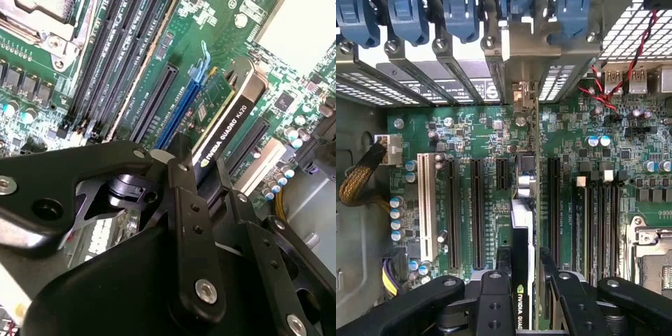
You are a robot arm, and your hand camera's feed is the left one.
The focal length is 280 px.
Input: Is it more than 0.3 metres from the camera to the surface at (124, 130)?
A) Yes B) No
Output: B)
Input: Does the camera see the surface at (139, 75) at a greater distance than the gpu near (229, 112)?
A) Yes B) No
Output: A)
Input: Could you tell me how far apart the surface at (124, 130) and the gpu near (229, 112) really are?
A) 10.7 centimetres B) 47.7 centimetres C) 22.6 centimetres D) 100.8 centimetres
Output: A)
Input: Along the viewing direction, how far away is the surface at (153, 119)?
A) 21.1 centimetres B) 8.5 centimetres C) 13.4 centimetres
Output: A)
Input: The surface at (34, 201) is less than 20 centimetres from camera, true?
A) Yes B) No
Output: A)
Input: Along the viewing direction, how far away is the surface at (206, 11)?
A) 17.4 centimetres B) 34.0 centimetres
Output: A)
